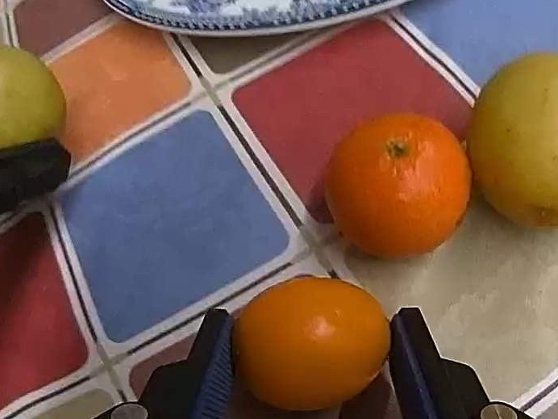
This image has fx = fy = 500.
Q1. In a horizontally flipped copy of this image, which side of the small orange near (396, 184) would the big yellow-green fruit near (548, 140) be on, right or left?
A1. left

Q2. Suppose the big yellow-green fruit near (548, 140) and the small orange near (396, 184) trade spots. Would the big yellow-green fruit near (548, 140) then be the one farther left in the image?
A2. yes

